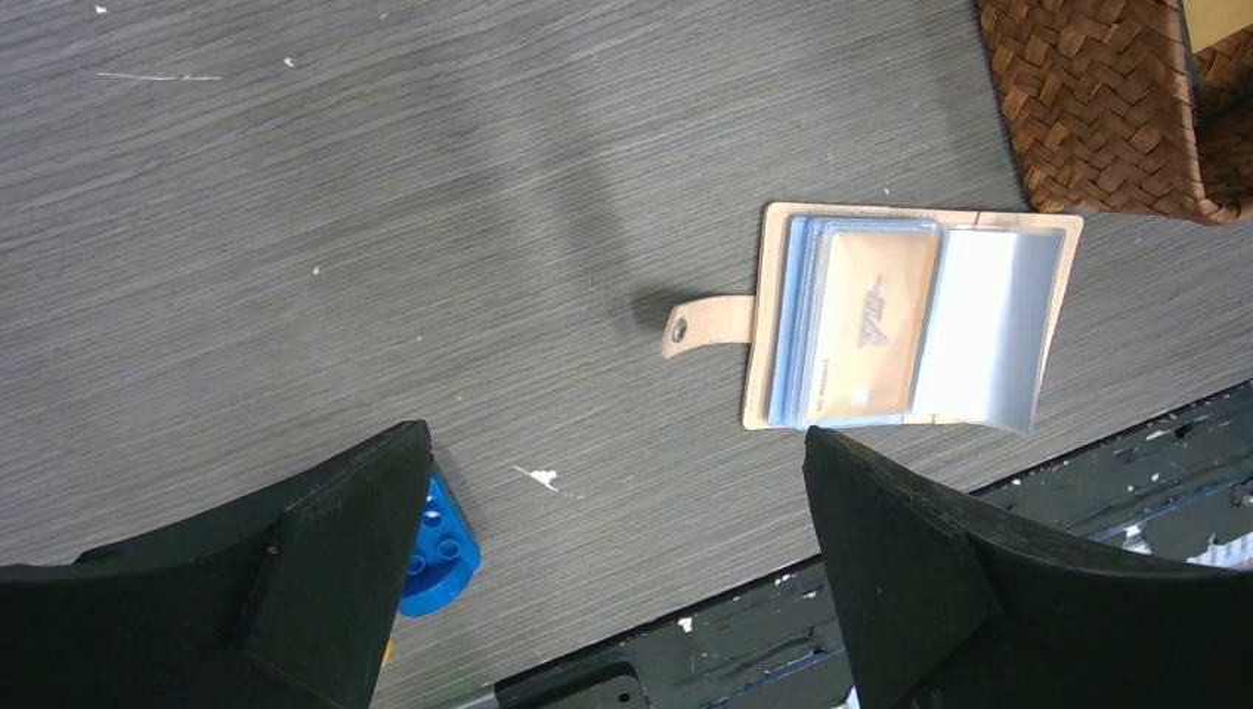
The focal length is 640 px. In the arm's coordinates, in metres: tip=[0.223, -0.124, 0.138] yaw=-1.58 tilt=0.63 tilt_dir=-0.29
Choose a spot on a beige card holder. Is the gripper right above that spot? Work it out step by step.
Beige card holder: pixel (729, 318)
Spot straight below the gripper: (557, 320)
Gap right in the image ≈ 0.074 m
Gap up in the image ≈ -0.001 m
Image right, in the arm's axes = (cos(yaw), sin(yaw)) = (cos(-1.58), sin(-1.58)) = (-0.009, -1.000)
Image up, in the arm's axes = (-sin(yaw), cos(yaw)) = (1.000, -0.009)
Move = gap right × image right + gap up × image up = 0.074 × (-0.009, -1.000) + (-0.001) × (1.000, -0.009) = (-0.002, -0.074) m
New position = tip + move = (0.223, -0.124) + (-0.002, -0.074) = (0.221, -0.198) m
Distance to move = √((-0.002)² + (-0.074)²) = 0.074 m
Lined up (within 0.02 m)? 0.074 ≥ 0.02, so no
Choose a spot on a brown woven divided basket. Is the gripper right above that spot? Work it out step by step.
Brown woven divided basket: pixel (1134, 144)
Spot straight below the gripper: (557, 320)
Gap right in the image ≈ 0.203 m
Gap up in the image ≈ 0.072 m
Image right, in the arm's axes = (cos(yaw), sin(yaw)) = (cos(-1.58), sin(-1.58)) = (-0.009, -1.000)
Image up, in the arm's axes = (-sin(yaw), cos(yaw)) = (1.000, -0.009)
Move = gap right × image right + gap up × image up = 0.203 × (-0.009, -1.000) + 0.072 × (1.000, -0.009) = (0.070, -0.204) m
New position = tip + move = (0.223, -0.124) + (0.070, -0.204) = (0.293, -0.328) m
Distance to move = √(0.070² + (-0.204)²) = 0.216 m
Lined up (within 0.02 m)? 0.216 ≥ 0.02, so no
